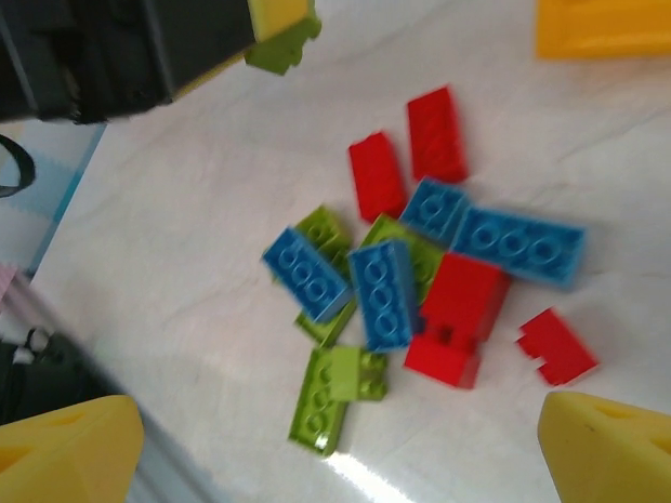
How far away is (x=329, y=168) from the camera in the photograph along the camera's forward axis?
353mm

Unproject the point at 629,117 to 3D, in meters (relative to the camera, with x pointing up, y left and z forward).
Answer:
(0.075, -0.165, 0.239)

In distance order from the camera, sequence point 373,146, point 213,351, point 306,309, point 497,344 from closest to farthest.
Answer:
point 497,344 < point 306,309 < point 373,146 < point 213,351

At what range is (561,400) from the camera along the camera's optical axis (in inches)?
3.37

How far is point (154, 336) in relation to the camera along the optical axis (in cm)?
41.1

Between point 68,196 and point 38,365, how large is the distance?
1.153 feet

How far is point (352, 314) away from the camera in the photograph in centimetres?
29.8

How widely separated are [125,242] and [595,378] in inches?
18.80

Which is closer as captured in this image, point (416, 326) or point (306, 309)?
point (416, 326)

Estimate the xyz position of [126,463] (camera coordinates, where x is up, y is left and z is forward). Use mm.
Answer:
(-45, 44, 88)

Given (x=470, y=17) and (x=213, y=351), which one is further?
(x=213, y=351)

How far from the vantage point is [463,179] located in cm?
27.9

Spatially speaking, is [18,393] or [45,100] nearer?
[45,100]

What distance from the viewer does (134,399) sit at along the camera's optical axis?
39.8cm

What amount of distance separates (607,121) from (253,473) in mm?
323

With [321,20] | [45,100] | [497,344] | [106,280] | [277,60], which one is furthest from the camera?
[106,280]

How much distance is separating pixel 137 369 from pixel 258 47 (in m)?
0.349

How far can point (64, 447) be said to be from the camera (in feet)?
0.225

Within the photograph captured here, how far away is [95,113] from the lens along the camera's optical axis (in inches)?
5.47

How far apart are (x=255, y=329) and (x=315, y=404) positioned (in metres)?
0.089

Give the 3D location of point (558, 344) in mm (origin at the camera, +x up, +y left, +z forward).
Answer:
(-43, -104, 197)

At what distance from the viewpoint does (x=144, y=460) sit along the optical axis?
0.366 metres

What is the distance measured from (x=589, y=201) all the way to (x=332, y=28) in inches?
11.43
